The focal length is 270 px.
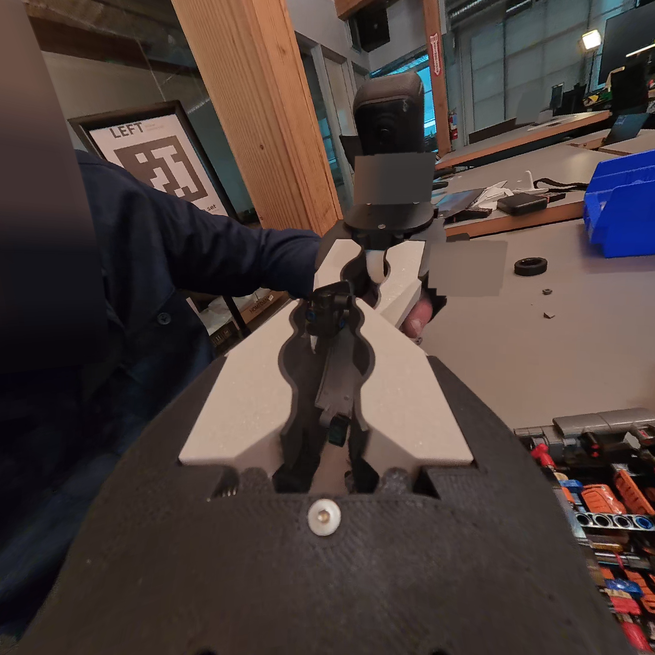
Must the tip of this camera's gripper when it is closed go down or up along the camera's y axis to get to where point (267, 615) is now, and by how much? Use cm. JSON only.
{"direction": "down", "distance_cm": 5.6}

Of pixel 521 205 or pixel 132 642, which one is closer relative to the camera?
pixel 132 642

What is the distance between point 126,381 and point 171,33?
3485 mm

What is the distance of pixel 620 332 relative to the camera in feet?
0.939

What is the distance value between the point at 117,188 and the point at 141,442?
0.367m

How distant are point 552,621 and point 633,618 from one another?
161mm

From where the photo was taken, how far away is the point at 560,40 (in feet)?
15.792

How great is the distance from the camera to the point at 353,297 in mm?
132

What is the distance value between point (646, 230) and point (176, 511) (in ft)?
1.900

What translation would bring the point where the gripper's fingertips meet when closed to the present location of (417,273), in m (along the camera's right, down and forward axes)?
(0.058, -0.021, 0.026)

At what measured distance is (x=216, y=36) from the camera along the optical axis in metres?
0.561

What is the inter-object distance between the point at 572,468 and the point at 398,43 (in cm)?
677.3

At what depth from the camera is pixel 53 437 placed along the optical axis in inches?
9.33

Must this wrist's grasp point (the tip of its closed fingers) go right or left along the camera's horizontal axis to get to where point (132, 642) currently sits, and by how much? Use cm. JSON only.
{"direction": "left", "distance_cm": 2.7}

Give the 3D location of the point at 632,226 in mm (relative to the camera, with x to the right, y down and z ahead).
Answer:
(413, -137, 372)

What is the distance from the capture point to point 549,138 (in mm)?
1440

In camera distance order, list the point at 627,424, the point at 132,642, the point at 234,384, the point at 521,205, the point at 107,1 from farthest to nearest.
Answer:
1. the point at 107,1
2. the point at 521,205
3. the point at 627,424
4. the point at 234,384
5. the point at 132,642

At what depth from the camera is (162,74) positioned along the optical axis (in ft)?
7.705

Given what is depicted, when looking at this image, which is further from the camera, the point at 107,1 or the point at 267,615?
the point at 107,1

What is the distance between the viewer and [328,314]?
0.138 metres

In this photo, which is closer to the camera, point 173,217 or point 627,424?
point 627,424

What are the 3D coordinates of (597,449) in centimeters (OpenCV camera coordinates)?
(16.3, 7.3, 16.5)

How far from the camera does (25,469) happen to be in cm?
21.7

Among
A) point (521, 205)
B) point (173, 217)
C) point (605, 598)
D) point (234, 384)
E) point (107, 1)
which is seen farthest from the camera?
point (107, 1)

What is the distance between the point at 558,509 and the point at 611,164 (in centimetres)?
70.6

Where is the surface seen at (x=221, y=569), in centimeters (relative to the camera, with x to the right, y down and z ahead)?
(-1.7, 3.8, 4.3)

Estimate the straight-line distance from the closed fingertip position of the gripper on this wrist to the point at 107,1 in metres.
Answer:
3.355
